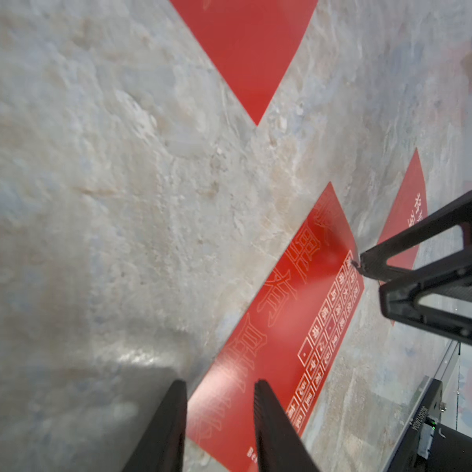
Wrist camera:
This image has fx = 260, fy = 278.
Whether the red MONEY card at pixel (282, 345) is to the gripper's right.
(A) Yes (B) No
A
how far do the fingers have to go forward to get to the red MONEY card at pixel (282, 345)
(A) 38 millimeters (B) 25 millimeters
A
